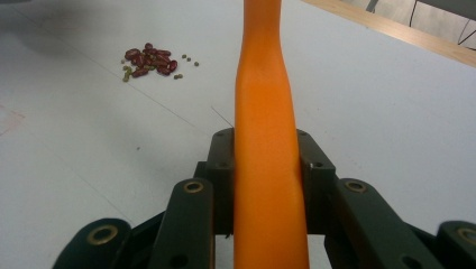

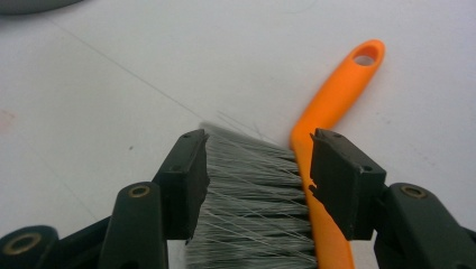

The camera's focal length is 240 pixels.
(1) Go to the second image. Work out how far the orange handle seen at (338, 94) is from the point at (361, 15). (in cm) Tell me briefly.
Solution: About 10.5 centimeters, straight-line.
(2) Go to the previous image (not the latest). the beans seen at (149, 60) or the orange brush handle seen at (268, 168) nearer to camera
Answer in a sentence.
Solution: The orange brush handle is the nearer one.
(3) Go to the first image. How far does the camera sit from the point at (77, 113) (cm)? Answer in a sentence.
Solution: I'd estimate 22.3 centimeters.
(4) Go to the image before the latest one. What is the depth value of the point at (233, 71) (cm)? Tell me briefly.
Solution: 27.6 centimeters.
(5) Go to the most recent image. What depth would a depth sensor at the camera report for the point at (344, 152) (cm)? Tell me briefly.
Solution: About 7.8 centimeters.
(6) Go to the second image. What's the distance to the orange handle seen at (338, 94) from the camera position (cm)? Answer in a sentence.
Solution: I'd say 17.0 centimeters.
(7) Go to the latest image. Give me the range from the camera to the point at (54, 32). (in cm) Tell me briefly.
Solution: Depth: 24.6 centimeters.
